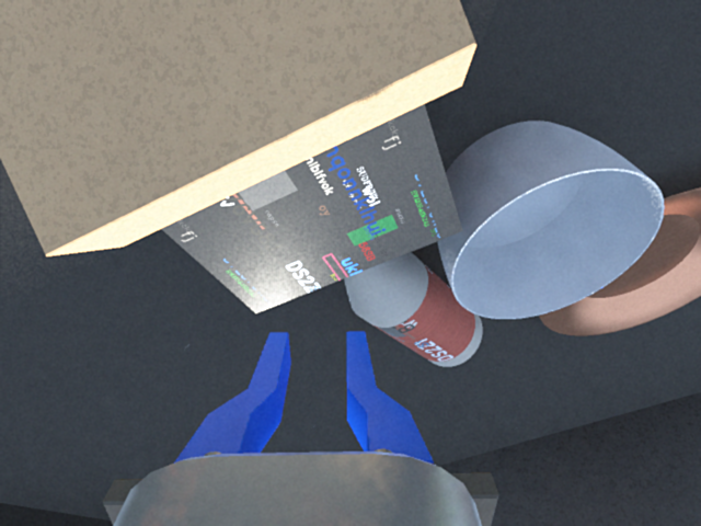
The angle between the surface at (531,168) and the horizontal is 88 deg.
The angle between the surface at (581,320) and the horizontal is 26 deg.
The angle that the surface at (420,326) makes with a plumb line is 79 deg.
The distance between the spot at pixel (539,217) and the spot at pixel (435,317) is 4.6 inches.
